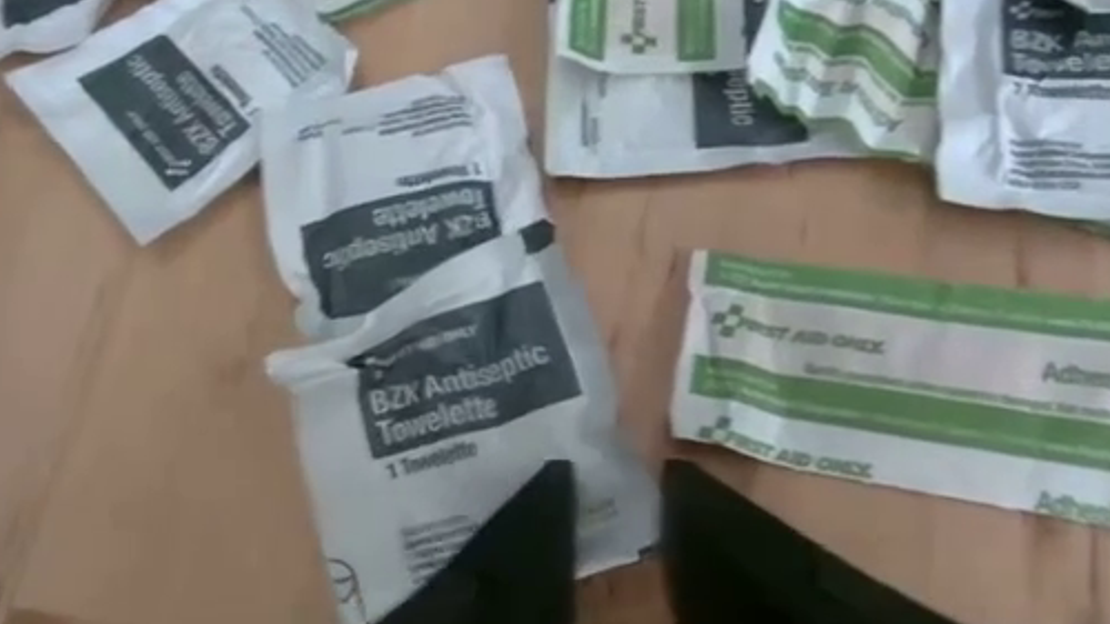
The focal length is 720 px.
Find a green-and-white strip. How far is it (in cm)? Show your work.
Location: (1028, 400)
Endpoints: (960, 498), (984, 289)
Size in the image = √((984 - 960)² + (498 - 289)²) = 210 px
True size ≈ 3.4 cm
Distance = focal length · true size / size in the image = 720 · 3.4 / 210 = 11.7 cm
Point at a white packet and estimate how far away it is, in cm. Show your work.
Location: (458, 396)
Endpoints: (307, 476), (611, 385)
Size in the image = √((611 - 307)² + (476 - 385)²) = 317 px
True size ≈ 5.1 cm
Distance = focal length · true size / size in the image = 720 · 5.1 / 317 = 11.6 cm
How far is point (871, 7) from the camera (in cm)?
12.6
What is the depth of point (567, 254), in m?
0.124
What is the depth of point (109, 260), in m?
0.135
